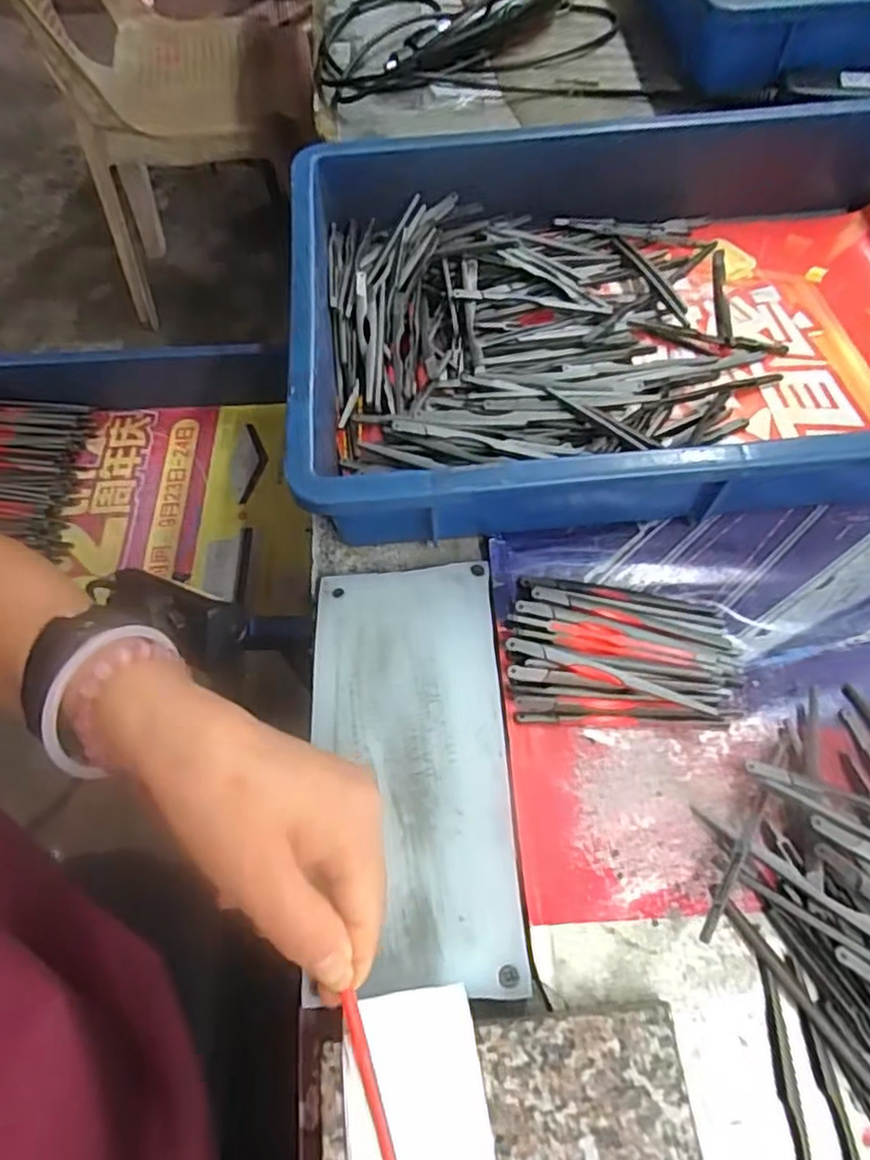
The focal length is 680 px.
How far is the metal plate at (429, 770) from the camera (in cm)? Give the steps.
Edge pixels: (391, 573), (435, 986)
Actual span ≈ 19.8 cm
Apparent span = √((435 − 391)² + (986 − 573)²) = 415 px
Distance = focal length × actual span / apparent span = 680 × 19.8 / 415 = 32.4 cm
